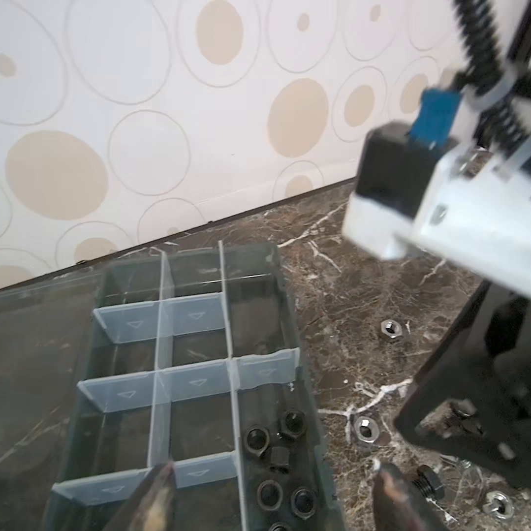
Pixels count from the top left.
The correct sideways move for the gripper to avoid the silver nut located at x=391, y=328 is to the left.
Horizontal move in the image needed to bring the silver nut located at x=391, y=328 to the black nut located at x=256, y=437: left.
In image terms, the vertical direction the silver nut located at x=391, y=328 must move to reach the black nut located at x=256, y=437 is down.
